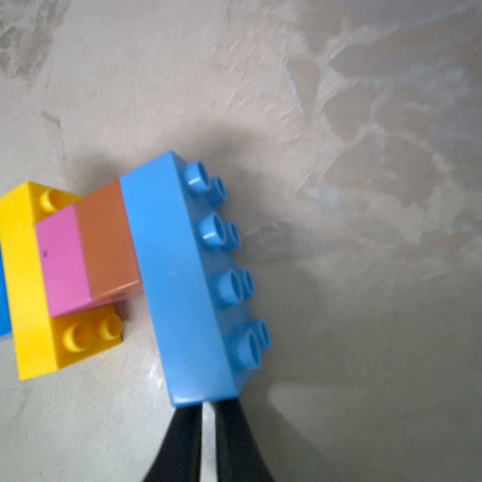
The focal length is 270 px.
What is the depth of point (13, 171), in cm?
15.5
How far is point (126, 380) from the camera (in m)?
0.116
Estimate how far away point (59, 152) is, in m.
0.141
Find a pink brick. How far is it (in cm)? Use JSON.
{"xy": [61, 255], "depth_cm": 9.2}
